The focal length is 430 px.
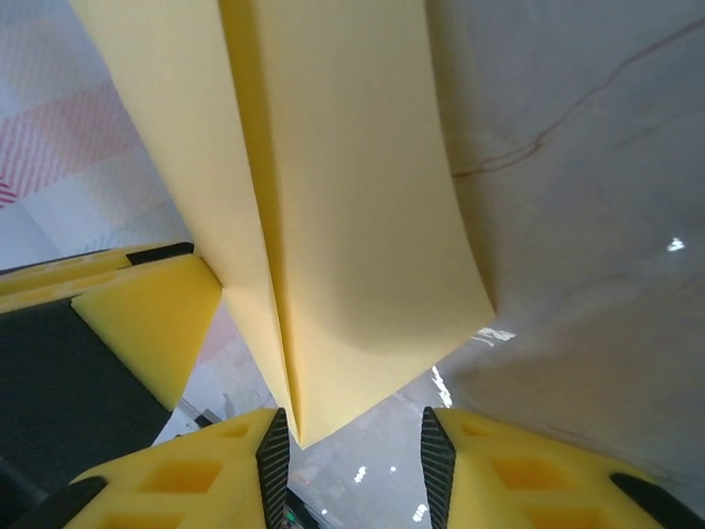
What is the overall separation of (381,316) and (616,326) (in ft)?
0.140

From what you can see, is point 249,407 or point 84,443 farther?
point 249,407

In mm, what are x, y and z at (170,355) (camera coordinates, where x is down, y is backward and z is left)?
(23, -109, 45)

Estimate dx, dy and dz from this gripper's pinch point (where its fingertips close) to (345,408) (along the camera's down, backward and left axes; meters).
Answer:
(0.007, -0.034, 0.002)

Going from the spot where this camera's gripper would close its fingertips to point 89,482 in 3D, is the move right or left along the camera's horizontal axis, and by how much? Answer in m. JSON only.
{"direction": "left", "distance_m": 0.039}

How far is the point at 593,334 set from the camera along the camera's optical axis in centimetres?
5.8

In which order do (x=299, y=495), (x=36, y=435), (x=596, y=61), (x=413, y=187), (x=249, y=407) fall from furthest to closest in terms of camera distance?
(x=299, y=495) > (x=249, y=407) > (x=36, y=435) > (x=413, y=187) > (x=596, y=61)

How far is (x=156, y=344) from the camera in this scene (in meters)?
0.106

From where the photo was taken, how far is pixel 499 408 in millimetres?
83

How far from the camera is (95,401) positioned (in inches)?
3.87

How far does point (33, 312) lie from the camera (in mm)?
91

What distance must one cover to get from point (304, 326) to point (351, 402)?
2.8cm

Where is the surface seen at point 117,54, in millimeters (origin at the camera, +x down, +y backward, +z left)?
(-48, -97, 52)

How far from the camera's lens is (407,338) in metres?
0.087

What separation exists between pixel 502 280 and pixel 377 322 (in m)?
0.032

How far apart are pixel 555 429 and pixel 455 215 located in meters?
0.043

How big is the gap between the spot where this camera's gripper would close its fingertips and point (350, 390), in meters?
0.025

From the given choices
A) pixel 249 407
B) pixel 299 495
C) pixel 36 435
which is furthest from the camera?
pixel 299 495

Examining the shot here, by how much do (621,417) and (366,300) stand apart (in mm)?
46

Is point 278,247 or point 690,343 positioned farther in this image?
point 278,247

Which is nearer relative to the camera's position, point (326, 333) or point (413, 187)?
point (413, 187)

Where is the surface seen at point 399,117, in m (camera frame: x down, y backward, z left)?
(-0.020, -0.058, -0.007)

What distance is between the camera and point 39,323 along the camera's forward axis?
0.299 ft

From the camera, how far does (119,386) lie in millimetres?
100

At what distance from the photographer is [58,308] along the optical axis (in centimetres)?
9.2

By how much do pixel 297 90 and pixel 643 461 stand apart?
0.253 feet

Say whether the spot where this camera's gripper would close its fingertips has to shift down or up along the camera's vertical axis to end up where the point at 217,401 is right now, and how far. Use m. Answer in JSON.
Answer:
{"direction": "down", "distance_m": 0.072}
